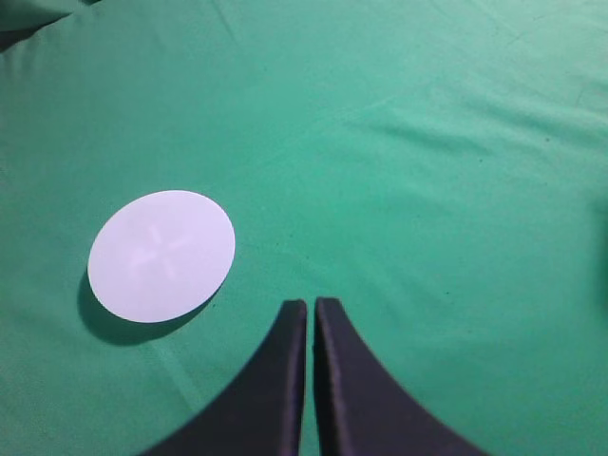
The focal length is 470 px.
### how wide would u say the flat white round plate is
A. 5.7 centimeters
B. 11.8 centimeters
C. 2.8 centimeters
D. 24.4 centimeters
B

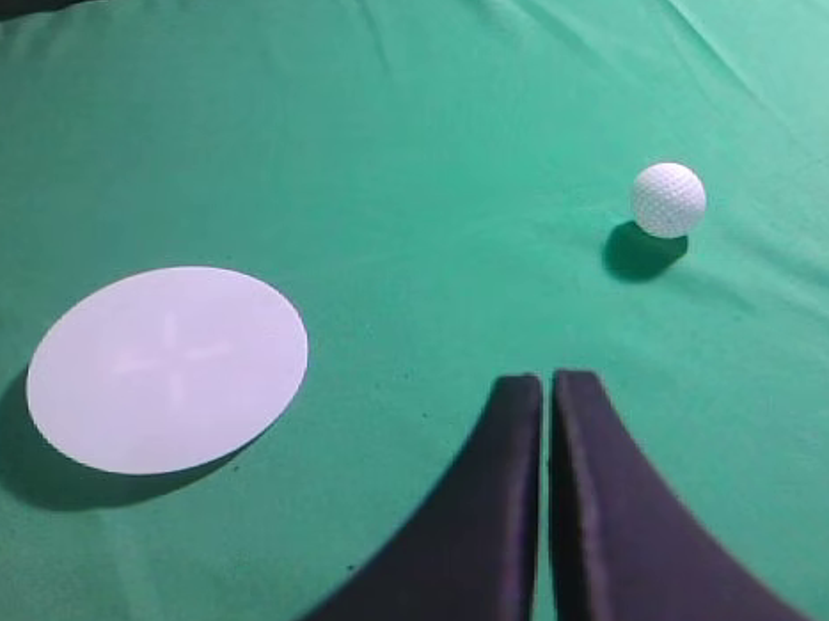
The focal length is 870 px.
### how wide would u say the plate is
A. 46.3 centimeters
B. 23.6 centimeters
C. 12.0 centimeters
C

